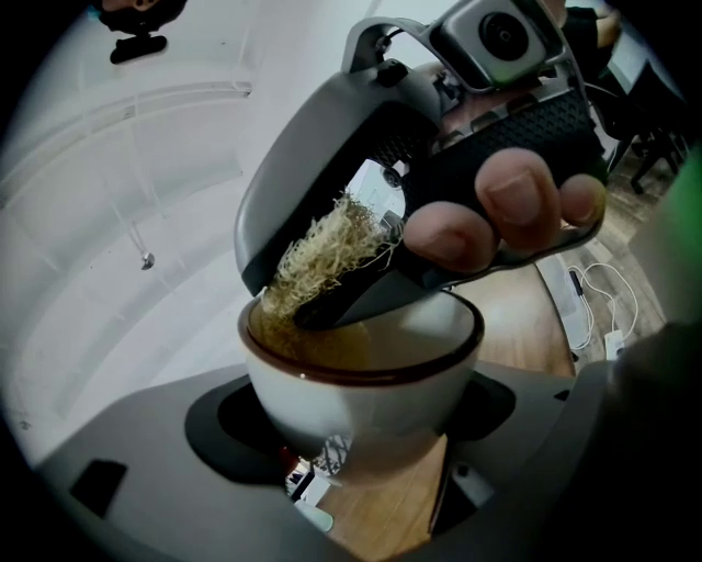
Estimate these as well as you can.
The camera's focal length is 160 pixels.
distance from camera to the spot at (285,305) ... 0.075 m.
